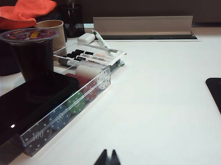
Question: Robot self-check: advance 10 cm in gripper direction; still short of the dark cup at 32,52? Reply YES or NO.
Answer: YES

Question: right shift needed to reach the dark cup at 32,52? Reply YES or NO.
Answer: NO

